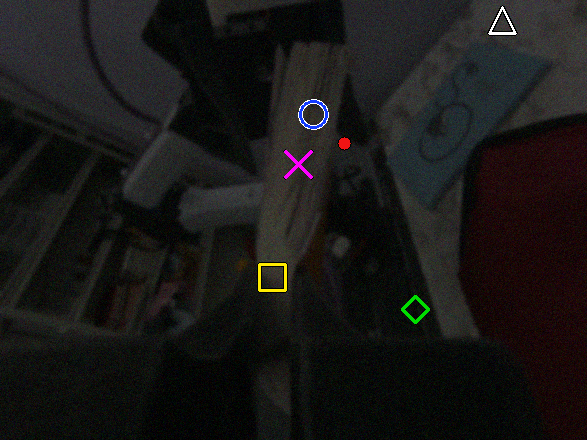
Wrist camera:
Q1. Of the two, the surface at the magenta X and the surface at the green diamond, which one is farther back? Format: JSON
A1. {"result": "surface at the green diamond"}

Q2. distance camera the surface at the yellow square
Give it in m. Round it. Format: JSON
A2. {"result_m": 0.13}

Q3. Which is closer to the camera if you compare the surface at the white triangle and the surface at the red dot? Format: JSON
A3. {"result": "surface at the white triangle"}

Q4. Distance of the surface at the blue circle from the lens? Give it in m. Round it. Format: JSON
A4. {"result_m": 0.15}

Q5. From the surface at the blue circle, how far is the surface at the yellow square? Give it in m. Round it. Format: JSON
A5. {"result_m": 0.07}

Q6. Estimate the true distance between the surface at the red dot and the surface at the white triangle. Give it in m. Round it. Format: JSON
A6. {"result_m": 0.37}

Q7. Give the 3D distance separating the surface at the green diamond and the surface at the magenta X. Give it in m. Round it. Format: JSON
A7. {"result_m": 0.37}

